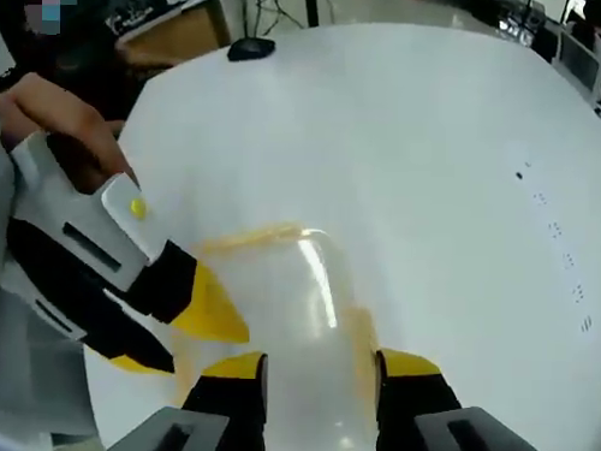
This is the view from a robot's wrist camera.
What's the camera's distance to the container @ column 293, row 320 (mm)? roughly 199mm
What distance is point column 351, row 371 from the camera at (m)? roughly 0.174m
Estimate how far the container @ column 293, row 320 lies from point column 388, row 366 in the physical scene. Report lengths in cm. roughly 12.7cm
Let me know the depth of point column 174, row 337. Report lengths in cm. roughly 20.4cm
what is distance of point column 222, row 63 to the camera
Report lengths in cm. roughly 42.5cm
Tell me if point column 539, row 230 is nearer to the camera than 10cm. no
